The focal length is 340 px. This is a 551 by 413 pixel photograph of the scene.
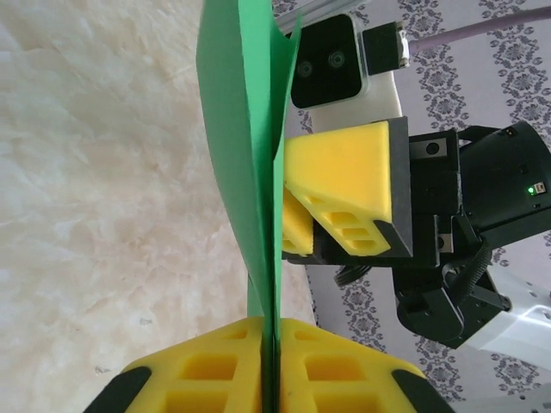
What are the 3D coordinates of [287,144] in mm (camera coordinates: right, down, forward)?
(5, -19, 99)

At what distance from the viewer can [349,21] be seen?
15.0 cm

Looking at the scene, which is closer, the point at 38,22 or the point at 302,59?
the point at 302,59

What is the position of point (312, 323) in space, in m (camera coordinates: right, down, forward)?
(0.085, 0.228, 0.673)

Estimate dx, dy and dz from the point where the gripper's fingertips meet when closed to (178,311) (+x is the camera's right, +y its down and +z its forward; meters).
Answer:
(-0.091, 0.066, 0.240)

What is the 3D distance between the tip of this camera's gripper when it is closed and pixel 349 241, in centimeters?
5.1

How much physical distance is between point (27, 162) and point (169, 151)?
0.161m

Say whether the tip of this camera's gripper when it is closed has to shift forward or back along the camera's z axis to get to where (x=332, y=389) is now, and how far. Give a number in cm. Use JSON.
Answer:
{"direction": "back", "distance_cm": 3.6}

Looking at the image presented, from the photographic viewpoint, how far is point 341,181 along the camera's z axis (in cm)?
9.9

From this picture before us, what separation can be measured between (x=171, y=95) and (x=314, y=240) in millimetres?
327

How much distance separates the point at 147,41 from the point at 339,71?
0.318m

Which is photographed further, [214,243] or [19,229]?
[214,243]

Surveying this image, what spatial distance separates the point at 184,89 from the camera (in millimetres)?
437

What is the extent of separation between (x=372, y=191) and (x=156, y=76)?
1.189ft

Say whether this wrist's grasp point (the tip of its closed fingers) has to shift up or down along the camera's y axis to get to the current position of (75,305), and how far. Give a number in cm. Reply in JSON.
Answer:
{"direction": "down", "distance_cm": 3.4}

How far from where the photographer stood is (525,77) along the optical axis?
0.639m

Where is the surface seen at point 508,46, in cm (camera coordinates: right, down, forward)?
(46.1, -31.6, 64.7)

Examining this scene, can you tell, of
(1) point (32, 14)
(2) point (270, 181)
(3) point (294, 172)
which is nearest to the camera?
(2) point (270, 181)

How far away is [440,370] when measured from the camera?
677mm

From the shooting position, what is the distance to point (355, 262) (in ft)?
0.515

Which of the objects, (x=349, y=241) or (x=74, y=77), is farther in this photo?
(x=74, y=77)

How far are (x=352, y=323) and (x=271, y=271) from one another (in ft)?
2.374

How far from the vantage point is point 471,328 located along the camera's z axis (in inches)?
9.86

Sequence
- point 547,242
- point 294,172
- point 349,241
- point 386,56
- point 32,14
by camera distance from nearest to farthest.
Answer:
point 294,172, point 349,241, point 386,56, point 32,14, point 547,242

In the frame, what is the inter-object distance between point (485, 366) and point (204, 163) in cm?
65.8

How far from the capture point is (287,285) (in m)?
0.600

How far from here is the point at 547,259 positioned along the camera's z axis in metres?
0.624
